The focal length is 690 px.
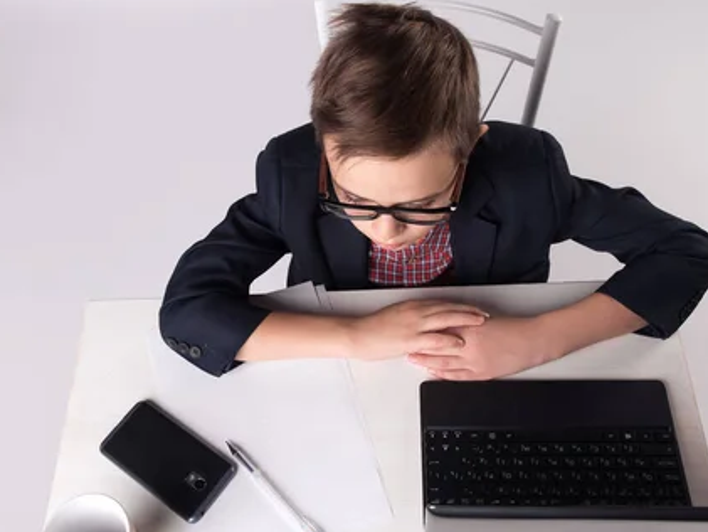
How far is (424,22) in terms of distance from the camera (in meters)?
0.76

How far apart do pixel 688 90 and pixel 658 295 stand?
1451mm

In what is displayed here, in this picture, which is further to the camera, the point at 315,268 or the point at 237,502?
the point at 315,268

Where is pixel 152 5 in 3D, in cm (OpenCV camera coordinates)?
(-67, -87, 240)

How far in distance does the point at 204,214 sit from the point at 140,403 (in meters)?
1.11

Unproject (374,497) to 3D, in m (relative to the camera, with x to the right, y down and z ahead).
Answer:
(0.02, 0.27, 0.79)

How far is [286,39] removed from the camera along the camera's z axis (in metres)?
2.29

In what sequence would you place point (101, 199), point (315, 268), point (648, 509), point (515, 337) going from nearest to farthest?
1. point (648, 509)
2. point (515, 337)
3. point (315, 268)
4. point (101, 199)

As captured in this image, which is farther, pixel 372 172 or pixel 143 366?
pixel 143 366

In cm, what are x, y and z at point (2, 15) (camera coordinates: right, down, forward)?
(-118, -84, 245)

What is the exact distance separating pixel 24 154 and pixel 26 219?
0.25 meters

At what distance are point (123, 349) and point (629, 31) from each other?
1.94 meters

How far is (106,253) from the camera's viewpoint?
1.91m

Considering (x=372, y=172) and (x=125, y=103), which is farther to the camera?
(x=125, y=103)

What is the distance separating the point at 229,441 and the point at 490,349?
1.12 ft

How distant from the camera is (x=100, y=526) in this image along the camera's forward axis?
0.74 meters

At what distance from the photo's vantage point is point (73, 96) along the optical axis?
2248 millimetres

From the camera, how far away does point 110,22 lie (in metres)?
2.39

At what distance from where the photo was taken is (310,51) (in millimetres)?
2261

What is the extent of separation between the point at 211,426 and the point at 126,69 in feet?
5.66

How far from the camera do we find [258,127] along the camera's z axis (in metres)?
2.11

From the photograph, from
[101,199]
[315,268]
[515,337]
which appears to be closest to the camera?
[515,337]

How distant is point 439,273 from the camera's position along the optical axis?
1.08 metres
